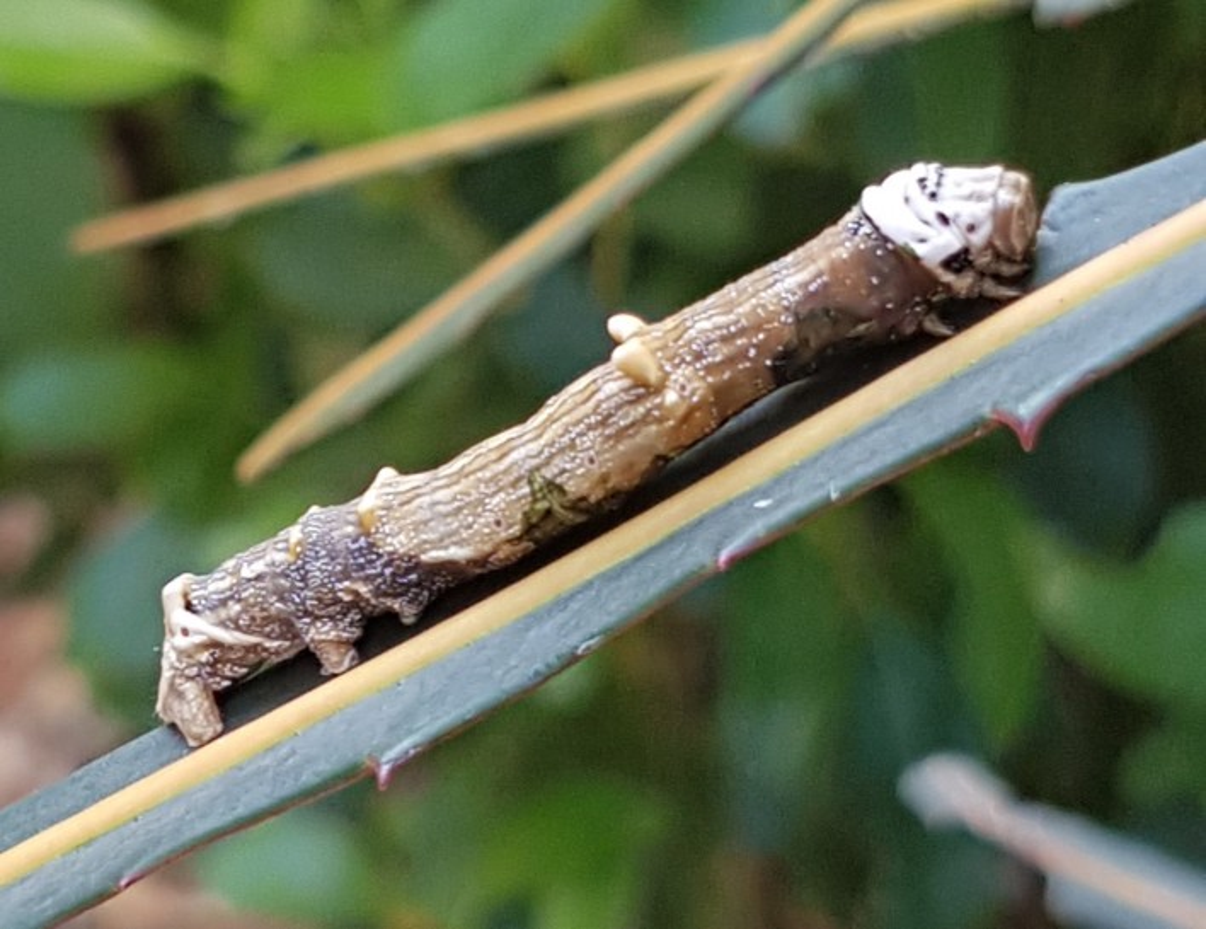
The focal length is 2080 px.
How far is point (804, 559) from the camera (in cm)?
11.6
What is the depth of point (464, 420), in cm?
12.9
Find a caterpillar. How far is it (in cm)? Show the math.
Position in the image: (591, 430)
Edges: (162, 682), (1027, 184)
Span in pixels = √((1027 - 162)² + (682 - 184)²) = 998 px
Actual span ≈ 4.2 cm
Distance from the camera = focal length · actual span / span in pixels = 2080 · 4.2 / 998 = 8.8 cm
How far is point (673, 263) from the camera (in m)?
0.122
